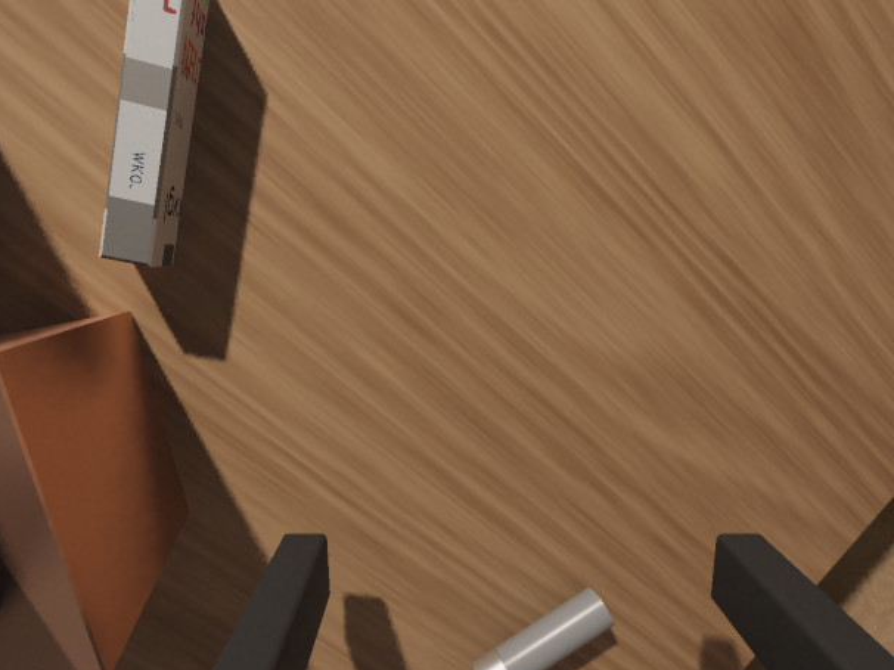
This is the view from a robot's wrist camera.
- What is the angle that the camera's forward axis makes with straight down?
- 16 deg
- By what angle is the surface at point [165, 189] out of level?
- 88 deg
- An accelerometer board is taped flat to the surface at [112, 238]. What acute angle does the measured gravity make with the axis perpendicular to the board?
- 0 deg
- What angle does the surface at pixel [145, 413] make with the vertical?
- 0 deg
